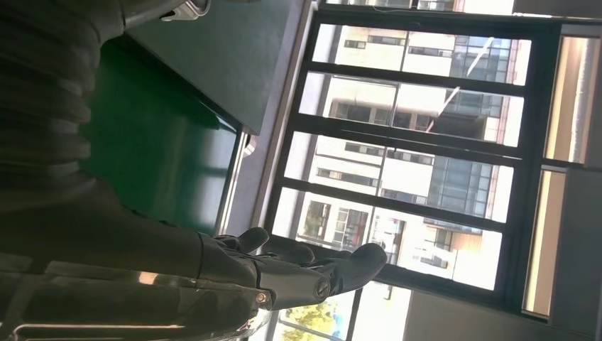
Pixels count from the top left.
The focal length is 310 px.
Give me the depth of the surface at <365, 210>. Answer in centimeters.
The camera sees the surface at <365, 210> at a depth of 267 cm.
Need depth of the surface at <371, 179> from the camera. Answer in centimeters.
The camera sees the surface at <371, 179> at a depth of 272 cm.
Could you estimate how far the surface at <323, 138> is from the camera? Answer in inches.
The surface at <323, 138> appears at a camera distance of 115 in.
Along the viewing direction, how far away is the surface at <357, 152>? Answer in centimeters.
In camera coordinates, the surface at <357, 152> has a depth of 280 cm.
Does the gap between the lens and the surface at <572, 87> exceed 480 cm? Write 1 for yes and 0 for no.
0
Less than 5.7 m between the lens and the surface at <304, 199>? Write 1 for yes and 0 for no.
1
